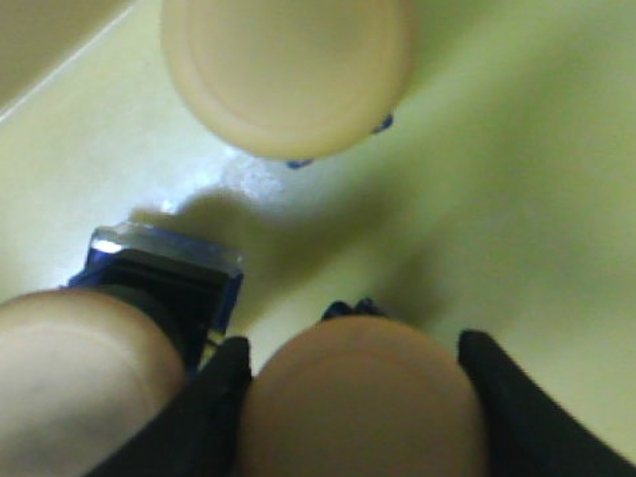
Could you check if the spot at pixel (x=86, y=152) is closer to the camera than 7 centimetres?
no
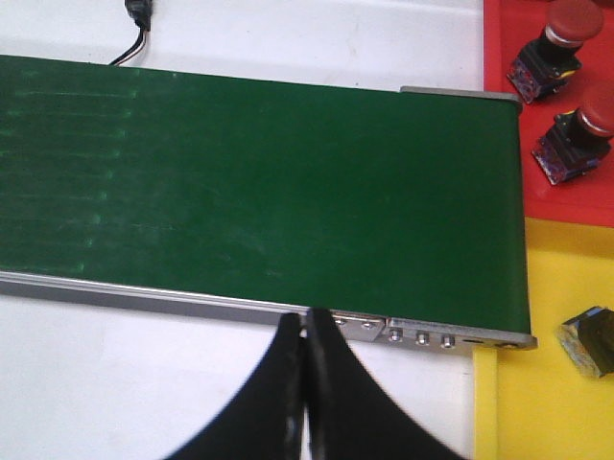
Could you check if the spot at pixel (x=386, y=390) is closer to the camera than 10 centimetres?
no
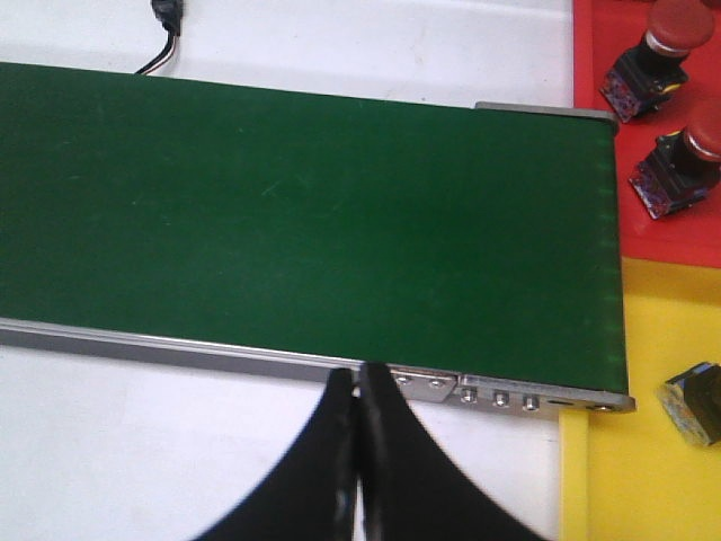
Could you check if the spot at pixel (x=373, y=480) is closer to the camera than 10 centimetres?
yes
